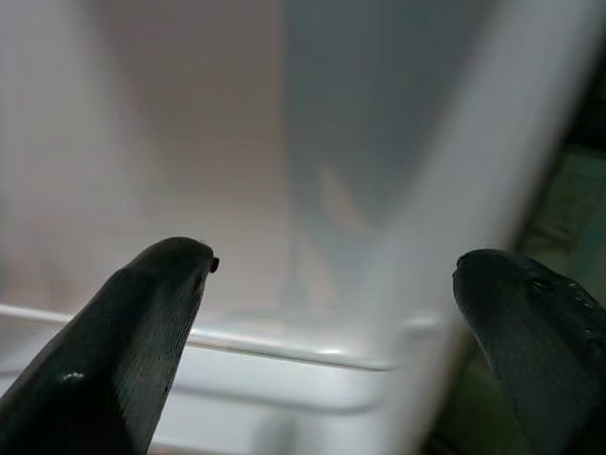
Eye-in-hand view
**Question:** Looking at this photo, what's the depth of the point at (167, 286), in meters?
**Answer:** 0.076 m

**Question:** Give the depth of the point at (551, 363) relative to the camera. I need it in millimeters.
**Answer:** 68 mm

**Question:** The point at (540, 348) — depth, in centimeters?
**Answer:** 7.0 cm

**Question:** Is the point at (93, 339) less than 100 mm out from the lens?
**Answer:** yes

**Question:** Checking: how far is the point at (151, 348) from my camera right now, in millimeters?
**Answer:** 69 mm

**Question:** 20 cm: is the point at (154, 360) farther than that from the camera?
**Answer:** no

